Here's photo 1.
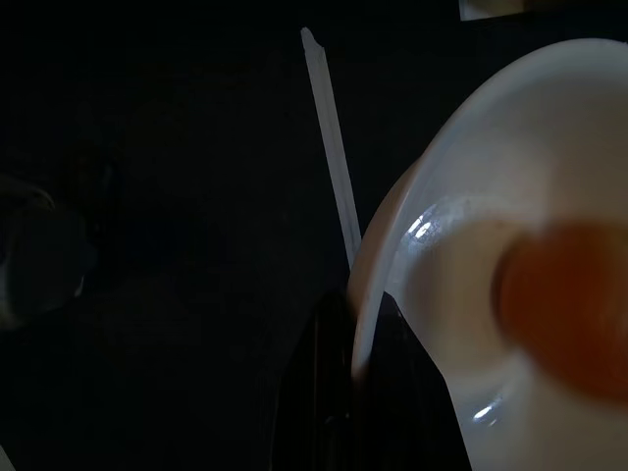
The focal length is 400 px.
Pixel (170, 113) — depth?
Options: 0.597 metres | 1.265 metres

0.597 metres

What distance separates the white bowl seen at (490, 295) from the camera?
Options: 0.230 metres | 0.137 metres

0.137 metres

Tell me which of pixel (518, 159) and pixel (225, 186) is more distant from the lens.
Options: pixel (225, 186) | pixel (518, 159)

pixel (225, 186)

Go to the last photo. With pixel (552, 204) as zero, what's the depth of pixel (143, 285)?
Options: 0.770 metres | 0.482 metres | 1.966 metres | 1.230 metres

0.482 metres

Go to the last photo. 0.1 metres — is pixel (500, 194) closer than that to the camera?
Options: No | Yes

No

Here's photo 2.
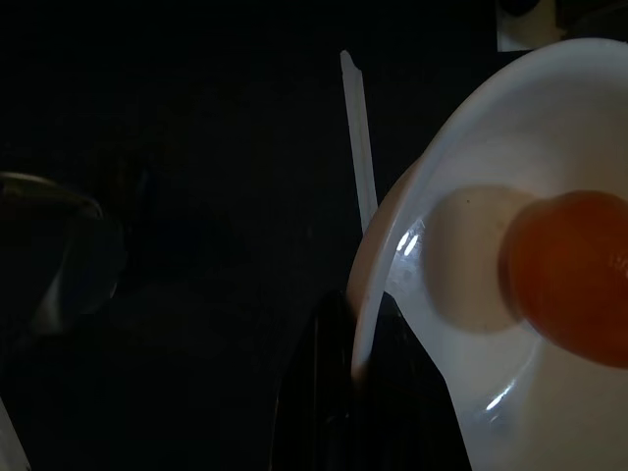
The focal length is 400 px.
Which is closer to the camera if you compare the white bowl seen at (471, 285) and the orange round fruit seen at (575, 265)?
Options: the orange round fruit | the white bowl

the orange round fruit

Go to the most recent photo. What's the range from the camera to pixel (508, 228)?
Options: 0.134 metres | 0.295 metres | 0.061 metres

0.134 metres

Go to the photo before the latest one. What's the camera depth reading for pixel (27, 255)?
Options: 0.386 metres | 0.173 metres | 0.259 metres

0.259 metres

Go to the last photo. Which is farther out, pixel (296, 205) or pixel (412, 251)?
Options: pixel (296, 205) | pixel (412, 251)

pixel (296, 205)

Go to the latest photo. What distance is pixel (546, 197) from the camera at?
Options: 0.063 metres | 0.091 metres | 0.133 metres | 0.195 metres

0.133 metres

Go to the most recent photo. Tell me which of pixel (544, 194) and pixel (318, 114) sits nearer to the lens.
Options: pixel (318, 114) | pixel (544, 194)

pixel (544, 194)

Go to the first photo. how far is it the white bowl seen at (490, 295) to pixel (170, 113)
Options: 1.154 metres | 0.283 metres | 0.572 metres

0.572 metres

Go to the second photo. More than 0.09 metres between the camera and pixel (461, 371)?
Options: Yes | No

Yes

